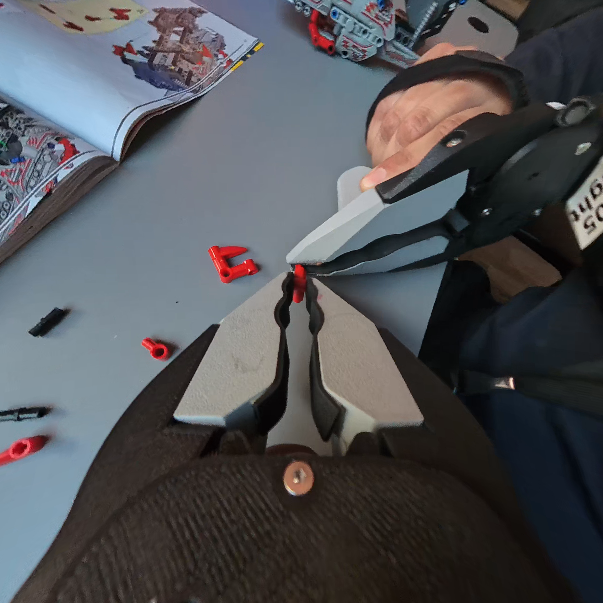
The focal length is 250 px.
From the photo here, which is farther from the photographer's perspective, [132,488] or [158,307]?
[158,307]

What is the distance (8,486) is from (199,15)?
0.36m

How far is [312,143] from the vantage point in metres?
0.21

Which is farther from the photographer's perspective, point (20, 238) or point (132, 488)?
point (20, 238)

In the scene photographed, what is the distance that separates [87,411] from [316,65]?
33.5 cm

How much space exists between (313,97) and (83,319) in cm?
25.6

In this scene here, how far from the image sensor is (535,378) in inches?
6.41

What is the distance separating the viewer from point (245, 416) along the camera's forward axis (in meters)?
0.07

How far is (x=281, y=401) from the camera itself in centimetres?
7.8

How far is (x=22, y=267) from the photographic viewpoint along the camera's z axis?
135mm

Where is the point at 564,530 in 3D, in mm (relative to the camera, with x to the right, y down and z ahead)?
(126, 110, 121)

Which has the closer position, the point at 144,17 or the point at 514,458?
the point at 514,458

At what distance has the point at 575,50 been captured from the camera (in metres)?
0.18

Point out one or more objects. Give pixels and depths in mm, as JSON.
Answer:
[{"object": "black pin", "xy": [47, 321], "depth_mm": 126}, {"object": "grey table", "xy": [195, 202], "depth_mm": 172}, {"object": "small red connector", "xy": [155, 348], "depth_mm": 132}, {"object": "open instruction booklet", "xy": [98, 81], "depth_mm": 163}, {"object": "black axle", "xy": [23, 413], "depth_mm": 112}]

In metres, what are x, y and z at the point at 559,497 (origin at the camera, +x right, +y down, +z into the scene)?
(0.131, 0.100, 0.129)

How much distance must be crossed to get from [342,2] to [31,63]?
0.793 ft

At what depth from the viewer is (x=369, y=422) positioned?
0.209 feet

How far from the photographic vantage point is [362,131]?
0.769ft
